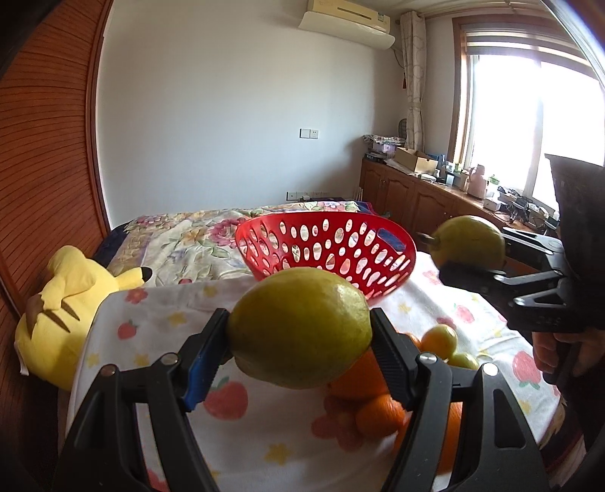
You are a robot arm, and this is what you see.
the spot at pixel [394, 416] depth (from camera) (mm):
151
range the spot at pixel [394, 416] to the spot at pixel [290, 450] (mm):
98
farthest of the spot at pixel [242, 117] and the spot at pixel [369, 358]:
spot at pixel [242, 117]
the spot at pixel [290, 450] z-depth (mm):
152
